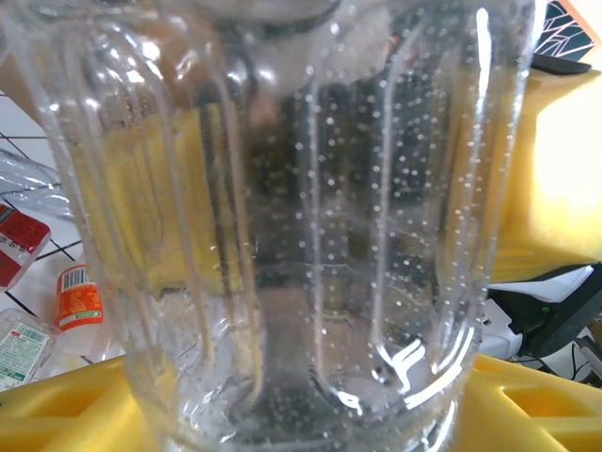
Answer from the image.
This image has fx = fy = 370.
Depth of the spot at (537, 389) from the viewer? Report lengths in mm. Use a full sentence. The spot at (537, 389) appears at a camera distance of 71 mm.
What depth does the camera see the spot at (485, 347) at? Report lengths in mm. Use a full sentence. The estimated depth of the spot at (485, 347) from the camera is 401 mm.
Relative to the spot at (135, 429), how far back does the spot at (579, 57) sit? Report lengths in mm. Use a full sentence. Seen from the camera, the spot at (579, 57) lies further off than the spot at (135, 429) by about 530 mm.
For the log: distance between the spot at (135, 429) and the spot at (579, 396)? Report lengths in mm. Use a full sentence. Measured in 3D, the distance from the spot at (135, 429) to the spot at (579, 396) is 81 mm.
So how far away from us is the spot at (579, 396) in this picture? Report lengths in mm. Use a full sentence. In camera coordinates, the spot at (579, 396) has a depth of 66 mm.
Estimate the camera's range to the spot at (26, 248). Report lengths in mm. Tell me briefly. The depth at the spot at (26, 248) is 348 mm.
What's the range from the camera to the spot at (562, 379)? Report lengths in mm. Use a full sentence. The range from the camera to the spot at (562, 379) is 72 mm.
